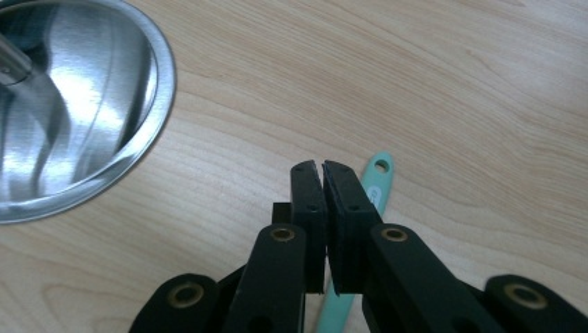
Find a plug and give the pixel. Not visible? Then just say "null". null
